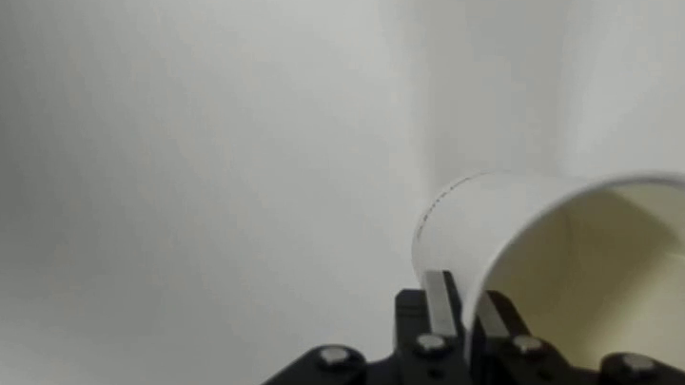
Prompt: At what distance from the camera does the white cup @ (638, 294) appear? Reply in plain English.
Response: The z-distance from the camera to the white cup @ (638, 294) is 20.9 centimetres.

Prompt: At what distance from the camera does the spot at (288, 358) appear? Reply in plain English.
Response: The z-distance from the camera to the spot at (288, 358) is 35.5 centimetres.

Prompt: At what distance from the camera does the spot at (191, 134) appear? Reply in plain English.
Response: The z-distance from the camera to the spot at (191, 134) is 32.9 centimetres.

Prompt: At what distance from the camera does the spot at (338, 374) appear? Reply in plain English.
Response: The z-distance from the camera to the spot at (338, 374) is 11.7 centimetres.

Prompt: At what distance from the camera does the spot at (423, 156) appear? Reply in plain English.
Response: The z-distance from the camera to the spot at (423, 156) is 32.1 centimetres.

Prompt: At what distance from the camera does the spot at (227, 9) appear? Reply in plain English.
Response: The z-distance from the camera to the spot at (227, 9) is 31.3 centimetres.

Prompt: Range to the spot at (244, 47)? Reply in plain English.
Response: The spot at (244, 47) appears at a camera distance of 31.6 centimetres.

